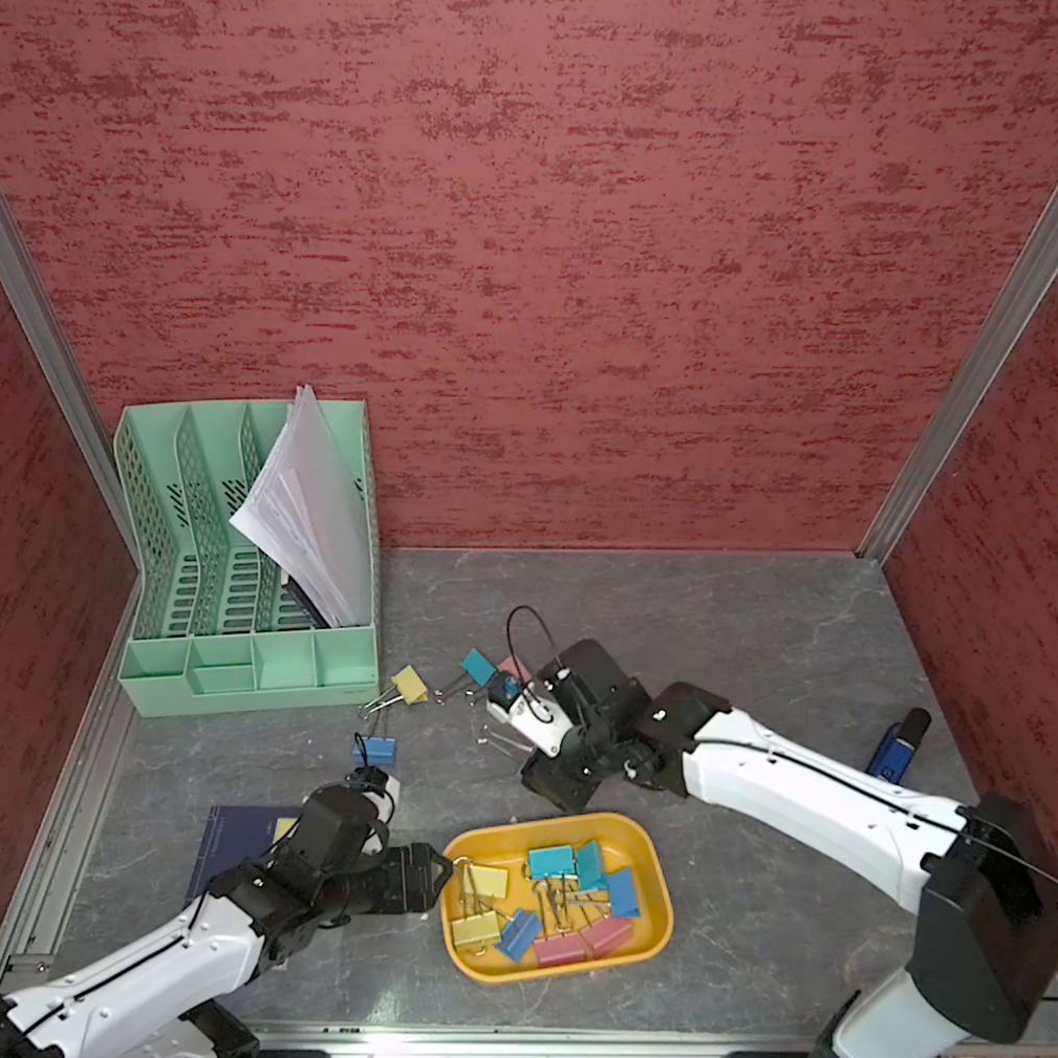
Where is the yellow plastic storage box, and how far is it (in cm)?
(555, 898), 87.6 cm
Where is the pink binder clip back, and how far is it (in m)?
(568, 948), 0.845 m
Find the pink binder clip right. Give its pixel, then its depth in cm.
(608, 936), 83.1 cm
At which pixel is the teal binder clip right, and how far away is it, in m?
(591, 857), 0.887 m
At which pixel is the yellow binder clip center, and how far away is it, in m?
(471, 928), 0.835 m
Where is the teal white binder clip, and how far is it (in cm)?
(545, 864), 89.1 cm
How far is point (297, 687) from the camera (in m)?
1.026
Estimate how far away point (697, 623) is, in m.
1.153
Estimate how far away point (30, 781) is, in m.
0.964
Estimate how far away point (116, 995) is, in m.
0.490
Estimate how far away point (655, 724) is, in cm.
60.2
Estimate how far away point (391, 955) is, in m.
0.843
